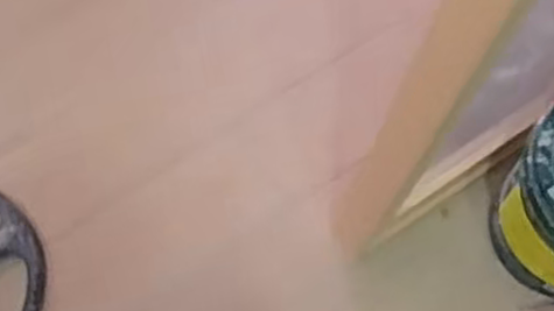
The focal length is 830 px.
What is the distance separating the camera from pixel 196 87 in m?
1.54

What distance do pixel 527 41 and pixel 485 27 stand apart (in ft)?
2.12

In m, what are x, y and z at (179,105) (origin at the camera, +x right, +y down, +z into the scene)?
(-0.183, -0.094, 1.532)

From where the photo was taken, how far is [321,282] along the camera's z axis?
1492 mm

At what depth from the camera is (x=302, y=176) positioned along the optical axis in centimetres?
154.3

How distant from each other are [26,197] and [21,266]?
124 millimetres

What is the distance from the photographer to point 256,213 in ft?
5.05

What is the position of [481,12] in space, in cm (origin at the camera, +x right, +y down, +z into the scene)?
(18.0, -12.7, 73.0)

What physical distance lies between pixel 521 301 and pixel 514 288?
0.02 m

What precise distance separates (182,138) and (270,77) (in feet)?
0.66

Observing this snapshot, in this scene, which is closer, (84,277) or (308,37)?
(84,277)

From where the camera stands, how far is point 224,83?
155.0cm

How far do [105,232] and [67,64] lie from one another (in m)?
0.31

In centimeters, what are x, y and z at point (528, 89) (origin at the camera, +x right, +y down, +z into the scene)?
(42.0, -11.1, 138.4)

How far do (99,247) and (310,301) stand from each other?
38.8cm

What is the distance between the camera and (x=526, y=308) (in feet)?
4.71

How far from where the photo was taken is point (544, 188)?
1.22 metres

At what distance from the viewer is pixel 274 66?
61.24 inches

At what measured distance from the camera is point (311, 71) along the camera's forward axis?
1546mm
